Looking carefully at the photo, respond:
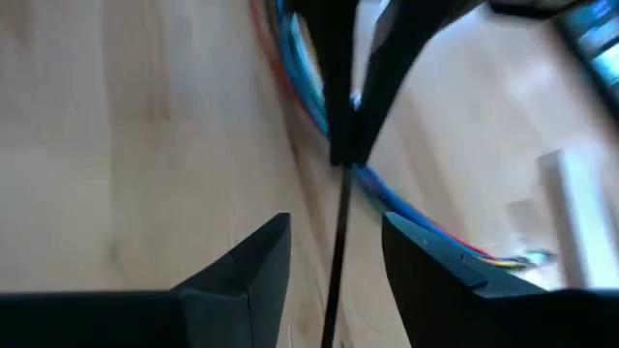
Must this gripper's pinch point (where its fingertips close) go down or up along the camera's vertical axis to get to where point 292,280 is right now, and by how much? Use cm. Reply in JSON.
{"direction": "down", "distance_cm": 3.3}

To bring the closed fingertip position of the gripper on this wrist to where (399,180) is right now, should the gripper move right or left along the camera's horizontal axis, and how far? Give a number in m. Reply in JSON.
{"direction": "right", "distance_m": 0.049}

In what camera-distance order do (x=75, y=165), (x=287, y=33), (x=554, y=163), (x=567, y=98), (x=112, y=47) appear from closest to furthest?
(x=75, y=165) → (x=112, y=47) → (x=287, y=33) → (x=554, y=163) → (x=567, y=98)

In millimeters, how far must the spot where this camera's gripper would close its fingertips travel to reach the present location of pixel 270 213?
61

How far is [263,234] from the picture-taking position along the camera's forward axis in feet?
0.277

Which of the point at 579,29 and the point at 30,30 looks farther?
the point at 579,29

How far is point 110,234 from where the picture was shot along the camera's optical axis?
12.7 cm

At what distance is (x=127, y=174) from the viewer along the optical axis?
0.456ft

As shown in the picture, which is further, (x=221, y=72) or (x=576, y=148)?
(x=576, y=148)

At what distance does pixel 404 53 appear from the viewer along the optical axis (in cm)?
11.7

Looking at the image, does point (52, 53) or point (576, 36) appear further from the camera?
point (576, 36)

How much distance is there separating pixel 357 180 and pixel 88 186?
0.138 meters

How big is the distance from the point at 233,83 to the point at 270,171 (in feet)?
0.190

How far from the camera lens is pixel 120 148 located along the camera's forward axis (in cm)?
14.2

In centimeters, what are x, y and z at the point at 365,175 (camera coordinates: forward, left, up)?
(19.7, -3.4, 0.0)

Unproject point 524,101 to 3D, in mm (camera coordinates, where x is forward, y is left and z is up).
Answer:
(336, -231, 81)

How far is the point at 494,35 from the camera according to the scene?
0.370m

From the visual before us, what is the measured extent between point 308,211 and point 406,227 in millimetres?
85

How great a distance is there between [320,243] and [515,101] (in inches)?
11.22

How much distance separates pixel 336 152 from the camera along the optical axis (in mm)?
131

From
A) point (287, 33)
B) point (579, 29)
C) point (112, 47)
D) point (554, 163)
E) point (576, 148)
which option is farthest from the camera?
point (579, 29)

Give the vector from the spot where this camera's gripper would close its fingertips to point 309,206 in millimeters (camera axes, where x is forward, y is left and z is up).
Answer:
(64, 12, 1)

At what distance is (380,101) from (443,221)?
0.415ft

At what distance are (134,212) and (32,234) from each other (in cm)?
3.4

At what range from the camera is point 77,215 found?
4.92 inches

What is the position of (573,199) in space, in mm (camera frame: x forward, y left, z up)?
(289, -245, -23)

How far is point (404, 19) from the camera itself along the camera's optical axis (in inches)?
4.35
